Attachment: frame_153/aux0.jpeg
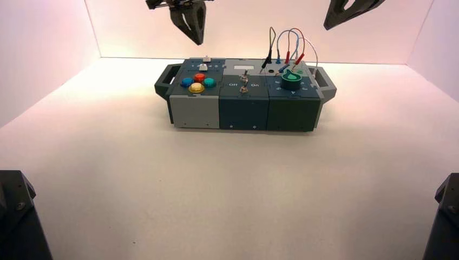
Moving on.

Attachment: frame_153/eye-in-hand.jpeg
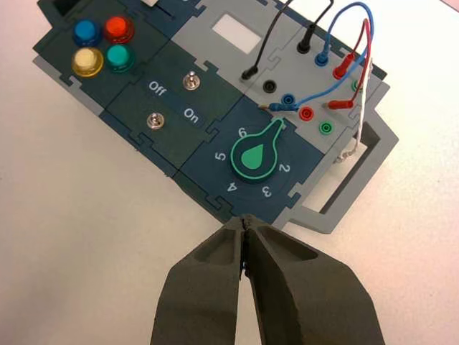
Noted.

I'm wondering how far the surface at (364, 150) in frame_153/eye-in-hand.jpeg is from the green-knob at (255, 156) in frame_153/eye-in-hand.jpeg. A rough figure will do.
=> ~12cm
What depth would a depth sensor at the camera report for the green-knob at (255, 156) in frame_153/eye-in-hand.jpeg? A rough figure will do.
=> ~27cm
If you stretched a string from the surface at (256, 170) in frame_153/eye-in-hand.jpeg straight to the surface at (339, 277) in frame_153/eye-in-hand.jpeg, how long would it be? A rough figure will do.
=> ~19cm
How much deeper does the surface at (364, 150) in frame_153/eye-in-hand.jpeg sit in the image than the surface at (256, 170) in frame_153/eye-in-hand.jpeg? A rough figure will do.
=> ~4cm
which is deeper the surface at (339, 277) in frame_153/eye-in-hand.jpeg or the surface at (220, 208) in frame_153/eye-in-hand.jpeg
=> the surface at (220, 208) in frame_153/eye-in-hand.jpeg
